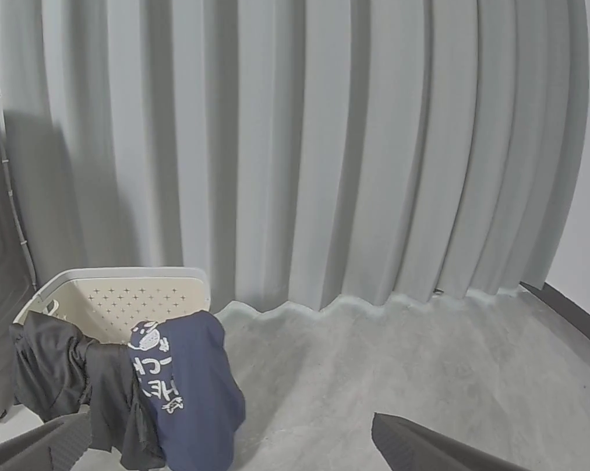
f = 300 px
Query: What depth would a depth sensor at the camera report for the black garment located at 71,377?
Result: Around 38.3 centimetres.
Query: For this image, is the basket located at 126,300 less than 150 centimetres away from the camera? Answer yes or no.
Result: Yes.
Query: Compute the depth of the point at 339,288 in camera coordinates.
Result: Around 120.9 centimetres.
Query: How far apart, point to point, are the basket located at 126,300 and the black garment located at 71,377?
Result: Around 27.9 centimetres.
